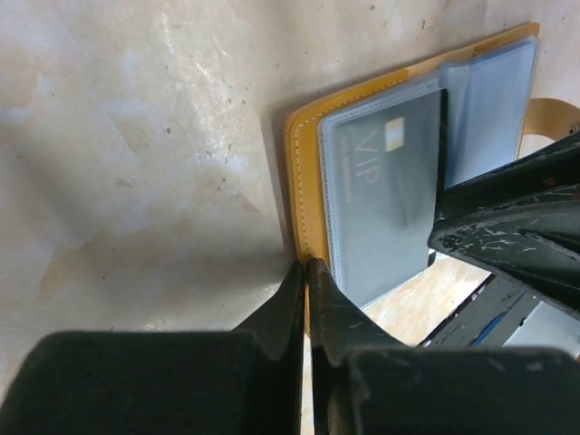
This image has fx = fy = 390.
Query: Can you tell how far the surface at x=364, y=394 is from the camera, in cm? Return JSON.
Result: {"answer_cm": 3.1}
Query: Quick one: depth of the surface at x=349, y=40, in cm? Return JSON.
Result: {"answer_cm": 12.4}
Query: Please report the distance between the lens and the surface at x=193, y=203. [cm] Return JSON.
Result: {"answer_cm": 11.4}
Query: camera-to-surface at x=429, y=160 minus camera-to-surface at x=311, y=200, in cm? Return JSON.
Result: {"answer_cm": 2.5}
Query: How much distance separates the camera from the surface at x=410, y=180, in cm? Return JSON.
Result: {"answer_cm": 15.5}
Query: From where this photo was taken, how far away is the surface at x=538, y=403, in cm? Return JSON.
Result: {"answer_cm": 2.9}
